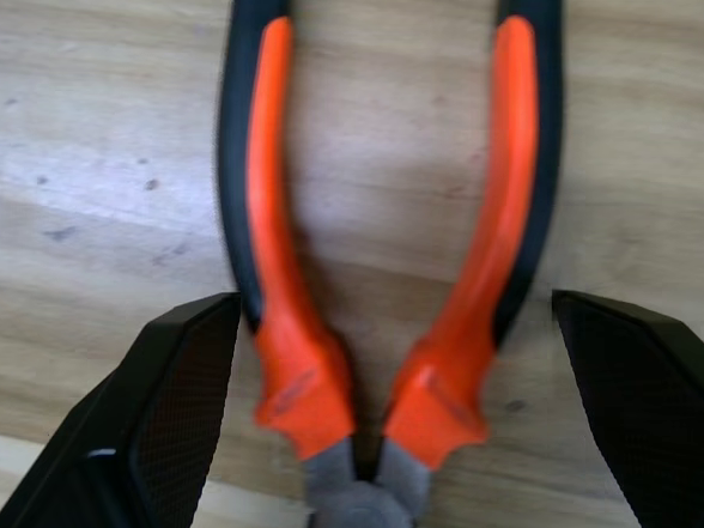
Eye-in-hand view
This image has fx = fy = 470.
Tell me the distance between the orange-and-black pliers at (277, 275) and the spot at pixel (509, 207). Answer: 4.6 centimetres.
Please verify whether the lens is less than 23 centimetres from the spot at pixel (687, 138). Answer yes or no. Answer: Yes.
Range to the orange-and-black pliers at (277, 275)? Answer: 9.1 centimetres.
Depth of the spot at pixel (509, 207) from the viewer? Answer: 8.9 centimetres.
